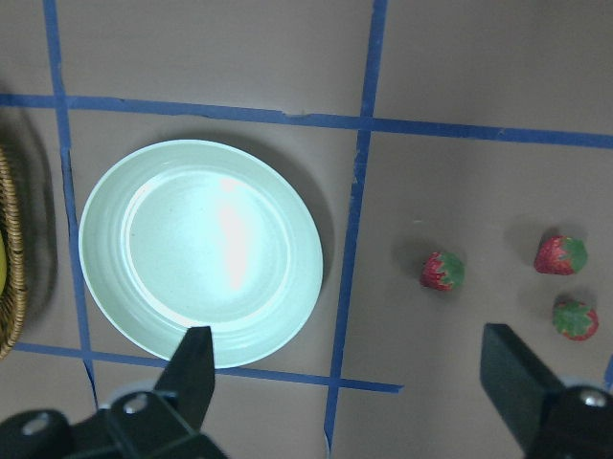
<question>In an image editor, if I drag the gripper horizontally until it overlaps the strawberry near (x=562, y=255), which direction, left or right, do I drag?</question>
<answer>Right</answer>
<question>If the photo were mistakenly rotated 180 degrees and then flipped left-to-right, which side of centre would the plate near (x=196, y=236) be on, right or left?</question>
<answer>Left</answer>
